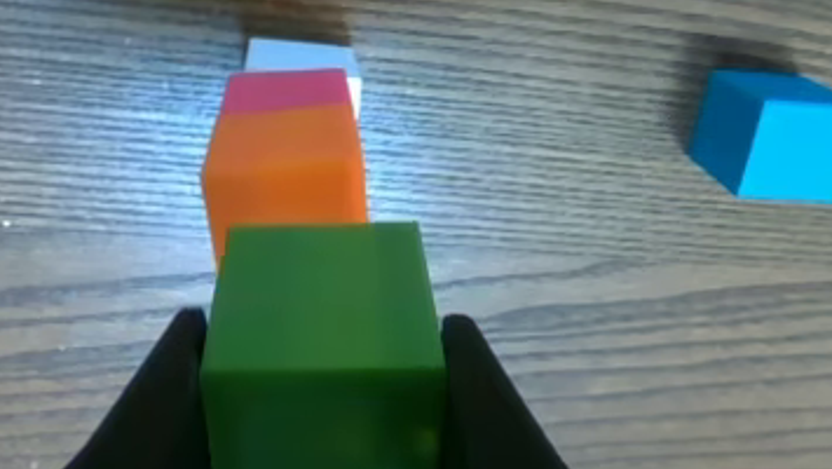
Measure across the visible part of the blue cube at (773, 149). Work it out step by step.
True size ≈ 3.2 cm
Opposite edges: (766, 199), (785, 74)
Apparent size = √((785 - 766)² + (199 - 74)²) = 126 px
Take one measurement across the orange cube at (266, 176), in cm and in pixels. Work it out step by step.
True size ≈ 2.5 cm
Opposite edges: (206, 192), (362, 152)
Apparent size = √((362 - 206)² + (192 - 152)²) = 161 px
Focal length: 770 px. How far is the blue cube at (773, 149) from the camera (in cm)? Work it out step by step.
Distance from the camera = focal length · true size / apparent size = 770 · 3.2 / 126 = 19.6 cm
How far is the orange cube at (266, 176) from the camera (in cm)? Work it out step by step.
Distance from the camera = focal length · true size / apparent size = 770 · 2.5 / 161 = 12.0 cm
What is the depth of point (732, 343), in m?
0.233
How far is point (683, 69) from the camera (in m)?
0.201
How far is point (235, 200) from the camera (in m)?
0.119
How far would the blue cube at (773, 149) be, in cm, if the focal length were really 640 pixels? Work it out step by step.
Distance from the camera = focal length · true size / apparent size = 640 · 3.2 / 126 = 16.3 cm
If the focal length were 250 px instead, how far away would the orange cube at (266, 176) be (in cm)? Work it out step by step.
Distance from the camera = focal length · true size / apparent size = 250 · 2.5 / 161 = 3.9 cm
